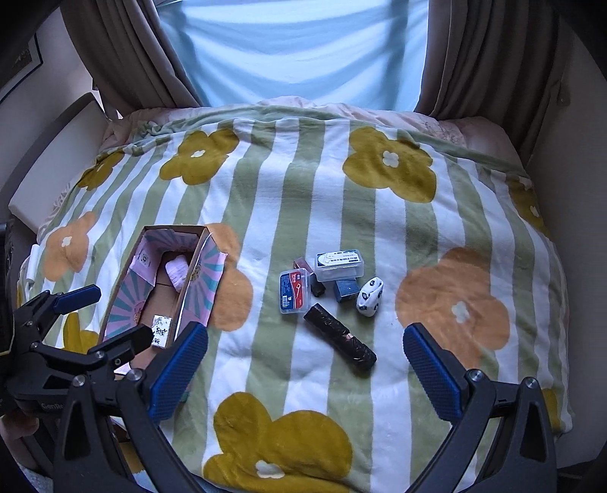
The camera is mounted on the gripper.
**Question:** What's the depth of pixel 274,401 in this frame?
(1) 331 mm
(2) 219 mm
(3) 146 mm
**Answer:** (1)

**Question:** From the camera, how far is pixel 263,332?
(1) 2603 mm
(2) 402 mm
(3) 749 mm
(4) 1397 mm
**Answer:** (2)

**Question:** What's the distance from my viewpoint to pixel 264,372?
(1) 370 mm
(2) 772 mm
**Answer:** (1)

